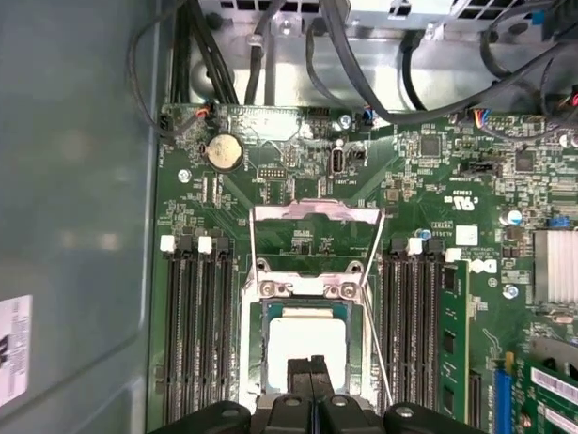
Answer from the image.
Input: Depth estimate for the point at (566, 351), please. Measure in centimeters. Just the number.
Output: 17.3
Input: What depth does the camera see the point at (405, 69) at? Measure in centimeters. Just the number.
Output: 23.3
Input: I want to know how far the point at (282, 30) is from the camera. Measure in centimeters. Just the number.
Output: 24.0
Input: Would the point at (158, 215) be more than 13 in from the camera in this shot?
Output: no
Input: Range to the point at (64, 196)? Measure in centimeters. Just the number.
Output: 12.8
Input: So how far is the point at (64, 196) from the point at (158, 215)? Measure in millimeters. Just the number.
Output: 91
